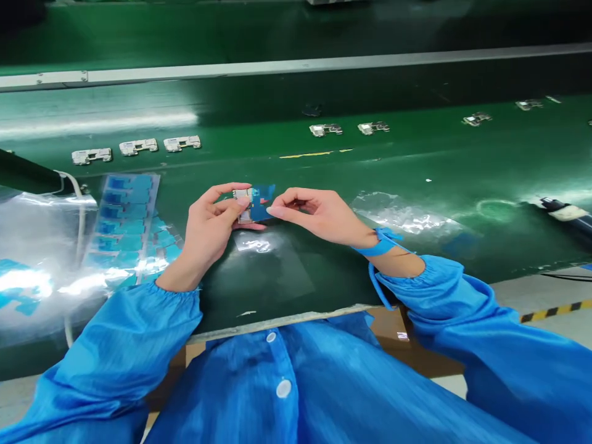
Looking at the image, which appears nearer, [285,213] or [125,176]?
[285,213]

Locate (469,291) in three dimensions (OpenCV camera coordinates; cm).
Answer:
(22.7, 12.4, 29.6)

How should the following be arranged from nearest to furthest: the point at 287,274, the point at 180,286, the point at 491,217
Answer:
the point at 180,286, the point at 287,274, the point at 491,217

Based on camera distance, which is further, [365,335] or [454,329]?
[365,335]

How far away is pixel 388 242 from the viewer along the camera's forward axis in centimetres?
26.0

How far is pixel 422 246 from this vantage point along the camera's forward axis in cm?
39.6

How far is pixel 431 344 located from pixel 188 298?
1.167ft

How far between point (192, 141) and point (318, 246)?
365mm

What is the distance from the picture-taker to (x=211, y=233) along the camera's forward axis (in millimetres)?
227

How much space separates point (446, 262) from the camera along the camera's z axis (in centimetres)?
31.7

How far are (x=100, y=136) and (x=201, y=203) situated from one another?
0.330 meters

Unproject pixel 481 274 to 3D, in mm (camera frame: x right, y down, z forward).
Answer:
(337, 130, 416)

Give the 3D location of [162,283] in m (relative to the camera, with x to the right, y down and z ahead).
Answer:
(-0.162, 0.099, 0.211)

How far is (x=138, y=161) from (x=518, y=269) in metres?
0.780

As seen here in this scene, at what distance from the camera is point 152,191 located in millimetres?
309

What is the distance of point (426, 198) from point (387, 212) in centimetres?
9.8

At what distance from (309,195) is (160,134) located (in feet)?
1.174

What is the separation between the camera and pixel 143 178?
1.016 ft

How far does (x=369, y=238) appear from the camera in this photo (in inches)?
10.22

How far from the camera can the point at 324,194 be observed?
24.8 centimetres

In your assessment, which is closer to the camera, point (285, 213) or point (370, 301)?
point (285, 213)

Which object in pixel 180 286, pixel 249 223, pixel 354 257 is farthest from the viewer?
pixel 354 257

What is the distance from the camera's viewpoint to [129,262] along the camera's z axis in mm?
272
